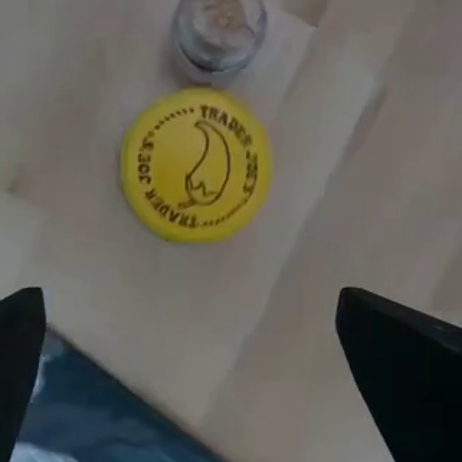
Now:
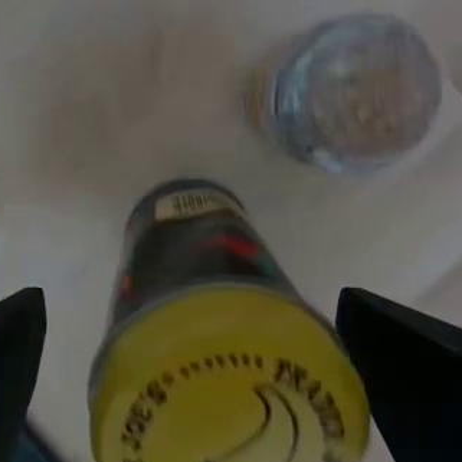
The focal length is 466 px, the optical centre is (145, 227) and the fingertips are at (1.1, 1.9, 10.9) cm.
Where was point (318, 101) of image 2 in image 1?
[195, 21]
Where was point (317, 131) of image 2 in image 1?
[203, 41]
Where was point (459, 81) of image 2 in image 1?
[296, 11]
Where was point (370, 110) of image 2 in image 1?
[226, 18]
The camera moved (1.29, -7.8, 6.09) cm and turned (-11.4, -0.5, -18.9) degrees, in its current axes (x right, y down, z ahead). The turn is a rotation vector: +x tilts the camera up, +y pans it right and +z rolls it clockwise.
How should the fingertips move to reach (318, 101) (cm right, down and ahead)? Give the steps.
In image 1: (195, 21)
Lens distortion: small
Without the rotation = (195, 21) rotated by (11.4, 0.5, 18.9) degrees = (293, -68)
Parallax in y = -68 - 101 = -169 px
Pixels from centre = -68 - 227 = -295 px
Depth = (focal length * move down - pixels from centre * move ahead) / parallax = (466 * (-7.8) - (-295) * 6.09) / (-169) = (-3634.8 - (-1796.55)) / (-169) = -1838.25 / (-169) = 10.9 cm
Right of the camera = (x - centre x) * depth / focal length = (318 - 145) * 10.9 / 466 = 4.0 cm
Down from the camera = (y - centre y) * depth / focal length = (101 - 227) * 10.9 / 466 = -2.9 cm
Offset = (right, down, depth) - fingertips = (4.0, -2.9, 10.9) - (1.1, 1.9, 10.9) = (2.9, -4.8, 0.0) cm
Between the fingers? no
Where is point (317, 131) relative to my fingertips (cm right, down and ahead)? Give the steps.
In image 1: (203, 41)
Lens distortion: small
Without the rotation = (203, 41) rotated by (11.4, 0.5, 18.9) degrees = (293, -42)
Parallax in y = -42 - 131 = -173 px
Pixels from centre = -42 - 227 = -269 px
Depth = (focal length * move down - pixels from centre * move ahead) / parallax = (466 * (-7.8) - (-269) * 6.09) / (-173) = (-3634.8 - (-1638.21)) / (-173) = -1996.59 / (-173) = 11.5 cm
Right of the camera = (x - centre x) * depth / focal length = (317 - 145) * 11.5 / 466 = 4.2 cm
Down from the camera = (y - centre y) * depth / focal length = (131 - 227) * 11.5 / 466 = -2.4 cm
Offset = (right, down, depth) - fingertips = (4.2, -2.4, 11.5) - (1.1, 1.9, 10.9) = (3.1, -4.3, 0.6) cm
Between the fingers? no
